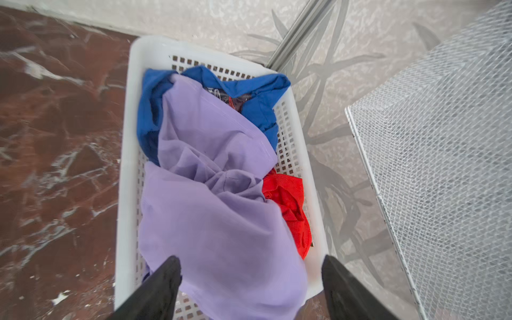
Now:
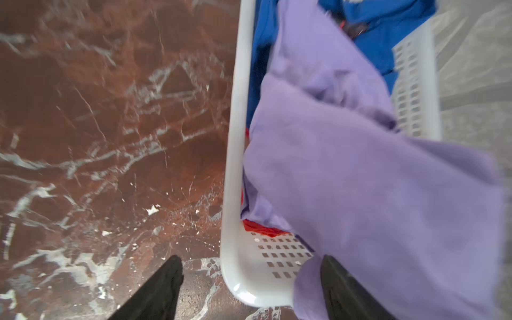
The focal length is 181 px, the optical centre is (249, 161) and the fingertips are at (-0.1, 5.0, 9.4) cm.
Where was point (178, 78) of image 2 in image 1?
[85, 158]
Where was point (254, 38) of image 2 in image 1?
[138, 127]
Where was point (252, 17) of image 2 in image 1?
[136, 108]
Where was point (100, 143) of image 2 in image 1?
out of view
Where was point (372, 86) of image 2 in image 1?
[257, 141]
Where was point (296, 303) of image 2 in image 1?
out of view
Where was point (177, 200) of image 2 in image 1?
[90, 279]
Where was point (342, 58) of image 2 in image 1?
[230, 124]
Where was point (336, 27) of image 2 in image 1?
[222, 101]
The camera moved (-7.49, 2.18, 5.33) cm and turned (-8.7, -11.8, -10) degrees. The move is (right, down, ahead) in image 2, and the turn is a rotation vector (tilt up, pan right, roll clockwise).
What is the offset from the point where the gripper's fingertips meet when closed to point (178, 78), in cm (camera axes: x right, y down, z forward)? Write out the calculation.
Match in image 1: (85, 158)
Lens distortion: small
With the camera's turn undone = (85, 158) rotated by (8.7, 11.8, 10) degrees = (145, 110)
Disparity in x = 145 - 178 = -33 px
Pixels from centre = 145 - 249 = -104 px
Depth = (focal length · move right - pixels from centre · move ahead) / disparity = (181 · (-7.49) - (-104) · 5.33) / (-33) = (-1355.69 - (-554.32)) / (-33) = -801.37 / (-33) = 24.3 cm
Right of the camera ≈ -9.7 cm
Down from the camera ≈ -10.5 cm
Offset = (right, down, depth) - fingertips = (-9.7, -10.5, 24.3) - (-0.1, 5.0, 9.4) = (-9.6, -15.5, 14.9) cm
Is that point where the fingertips would close? no
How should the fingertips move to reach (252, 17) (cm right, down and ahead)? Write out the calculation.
Match in image 1: (136, 108)
Lens distortion: small
With the camera's turn undone = (136, 108) rotated by (8.7, 11.8, 10) degrees = (190, 68)
Disparity in x = 190 - 252 = -62 px
Pixels from centre = 190 - 249 = -59 px
Depth = (focal length · move right - pixels from centre · move ahead) / disparity = (181 · (-7.49) - (-59) · 5.33) / (-62) = (-1355.69 - (-314.47)) / (-62) = -1041.22 / (-62) = 16.8 cm
Right of the camera ≈ 0.3 cm
Down from the camera ≈ -12.5 cm
Offset = (right, down, depth) - fingertips = (0.3, -12.5, 16.8) - (-0.1, 5.0, 9.4) = (0.4, -17.5, 7.4) cm
Is that point where the fingertips would close? no
